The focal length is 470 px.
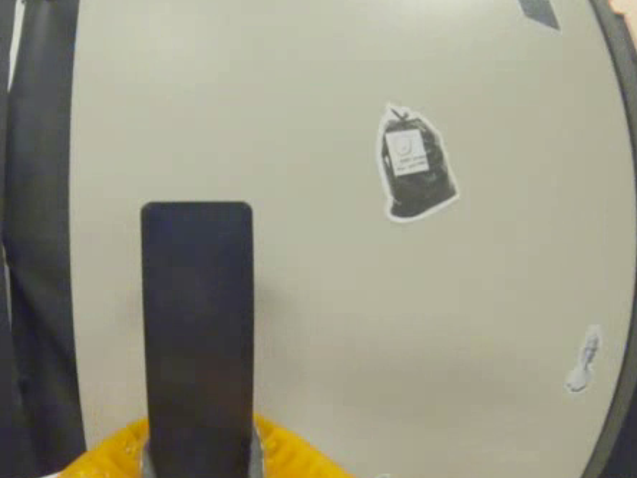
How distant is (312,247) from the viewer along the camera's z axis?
172 mm

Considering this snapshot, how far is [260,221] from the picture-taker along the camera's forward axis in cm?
17.0

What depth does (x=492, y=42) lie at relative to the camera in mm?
178

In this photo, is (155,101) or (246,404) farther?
(155,101)

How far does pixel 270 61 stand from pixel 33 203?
2.753ft

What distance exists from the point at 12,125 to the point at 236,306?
3.145 feet

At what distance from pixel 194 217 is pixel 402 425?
127 mm

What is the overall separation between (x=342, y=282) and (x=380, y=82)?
90mm

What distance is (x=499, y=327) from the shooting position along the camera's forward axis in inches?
6.80

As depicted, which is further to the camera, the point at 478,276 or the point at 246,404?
the point at 478,276

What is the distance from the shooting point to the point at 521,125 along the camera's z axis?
0.578ft

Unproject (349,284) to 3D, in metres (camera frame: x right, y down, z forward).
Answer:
(0.012, 0.019, 0.172)

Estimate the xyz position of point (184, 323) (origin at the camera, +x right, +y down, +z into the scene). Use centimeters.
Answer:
(-3.4, 2.5, 11.5)

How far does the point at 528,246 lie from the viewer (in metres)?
0.175

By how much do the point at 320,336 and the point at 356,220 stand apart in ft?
0.166

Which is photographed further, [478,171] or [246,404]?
[478,171]

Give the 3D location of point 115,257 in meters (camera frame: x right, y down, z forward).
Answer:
(-0.076, 0.008, 0.162)

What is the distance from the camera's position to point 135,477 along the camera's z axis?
96 millimetres

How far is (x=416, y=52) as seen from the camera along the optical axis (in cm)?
17.6

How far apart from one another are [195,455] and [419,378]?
0.311ft

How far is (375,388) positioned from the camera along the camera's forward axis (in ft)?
0.563
